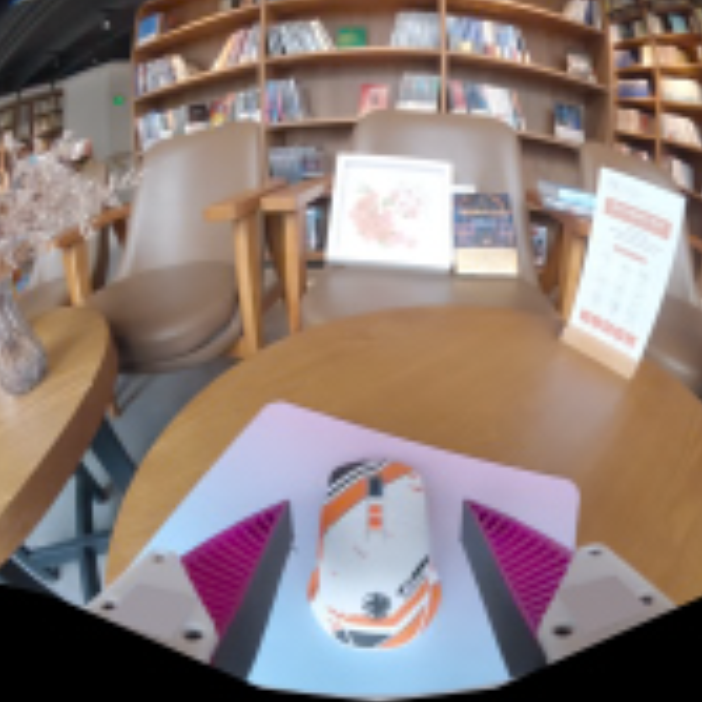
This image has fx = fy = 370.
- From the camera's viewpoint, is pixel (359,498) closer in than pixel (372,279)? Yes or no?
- yes
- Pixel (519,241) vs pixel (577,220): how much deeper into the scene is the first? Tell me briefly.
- In this image, pixel (519,241) is behind pixel (577,220) by roughly 25.7 cm.
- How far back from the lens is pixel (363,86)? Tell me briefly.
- Measured from the camera, pixel (363,86) is 156.3 cm away.
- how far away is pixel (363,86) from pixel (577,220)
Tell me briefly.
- The direct distance between pixel (577,220) and pixel (363,86) works out to 158.2 cm.
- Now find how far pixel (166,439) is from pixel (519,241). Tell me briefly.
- A string stretched from pixel (519,241) to pixel (166,439) would measure 84.3 cm.
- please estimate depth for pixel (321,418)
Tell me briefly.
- Pixel (321,418) has a depth from the camera of 29.9 cm.
